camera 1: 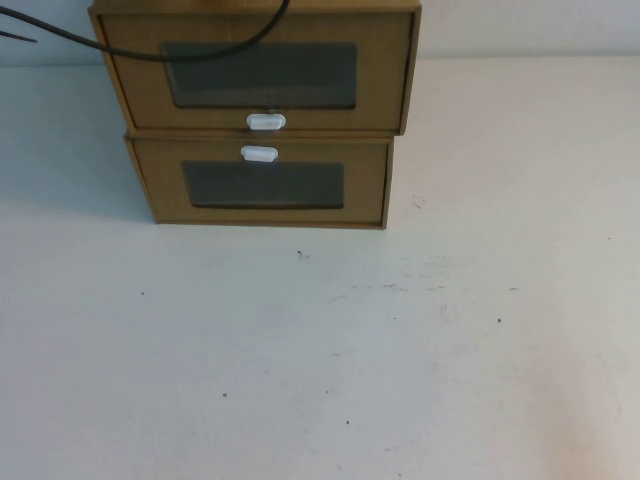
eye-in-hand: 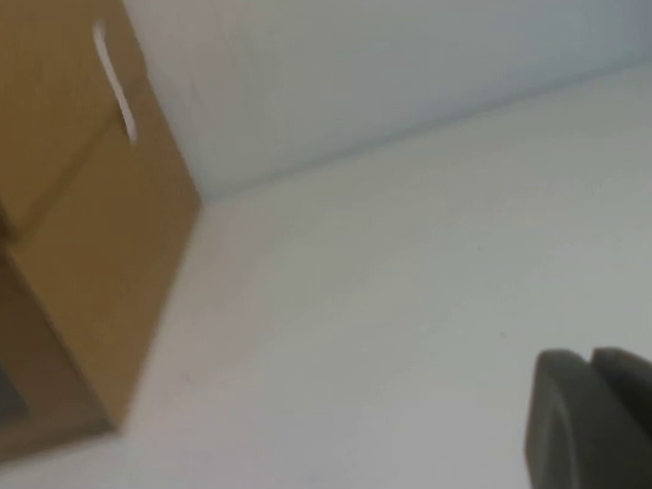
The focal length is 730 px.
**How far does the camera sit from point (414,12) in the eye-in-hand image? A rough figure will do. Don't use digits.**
seventy-one centimetres

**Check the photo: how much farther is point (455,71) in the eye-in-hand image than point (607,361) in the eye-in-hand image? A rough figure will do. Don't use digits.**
sixty-four centimetres

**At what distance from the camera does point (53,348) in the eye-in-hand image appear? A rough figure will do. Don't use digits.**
forty-five centimetres

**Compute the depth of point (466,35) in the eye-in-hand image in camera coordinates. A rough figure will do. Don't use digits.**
seventy-three centimetres

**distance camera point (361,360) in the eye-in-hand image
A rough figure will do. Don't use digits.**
forty-six centimetres

